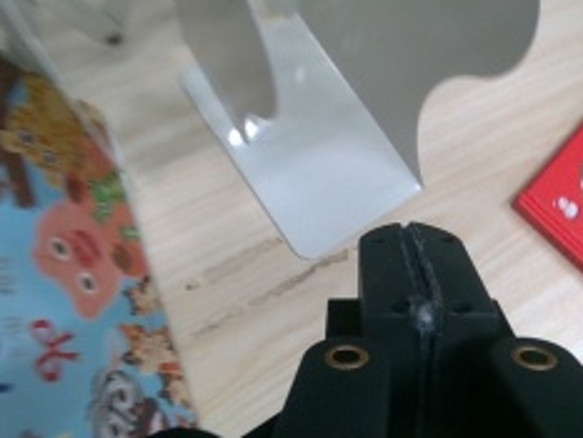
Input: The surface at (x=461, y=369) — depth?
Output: Around 0.077 metres
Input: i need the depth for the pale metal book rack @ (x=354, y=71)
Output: Around 0.317 metres
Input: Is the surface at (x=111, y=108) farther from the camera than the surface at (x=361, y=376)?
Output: Yes
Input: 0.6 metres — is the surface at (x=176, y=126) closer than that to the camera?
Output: Yes
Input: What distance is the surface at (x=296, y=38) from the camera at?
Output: Around 0.341 metres
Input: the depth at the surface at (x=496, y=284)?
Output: Around 0.301 metres
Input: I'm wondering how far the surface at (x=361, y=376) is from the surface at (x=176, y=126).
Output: Around 0.273 metres
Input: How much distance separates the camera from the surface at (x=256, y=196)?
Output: Around 0.310 metres
